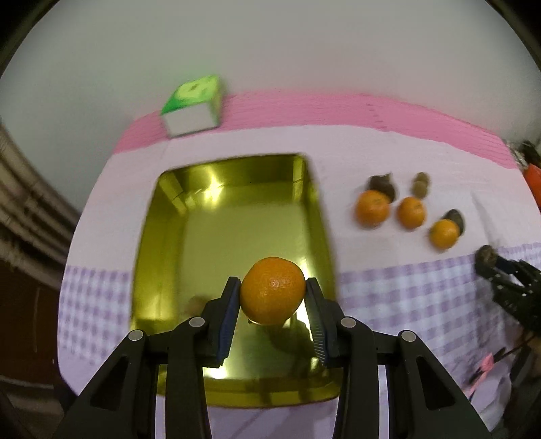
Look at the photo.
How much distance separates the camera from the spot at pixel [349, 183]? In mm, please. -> 255 mm
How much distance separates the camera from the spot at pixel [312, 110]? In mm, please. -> 340 mm
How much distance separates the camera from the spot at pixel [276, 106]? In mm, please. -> 349 mm
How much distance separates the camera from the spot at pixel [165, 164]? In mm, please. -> 291 mm
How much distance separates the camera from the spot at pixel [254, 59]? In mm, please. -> 312 mm
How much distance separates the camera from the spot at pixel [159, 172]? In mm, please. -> 284 mm
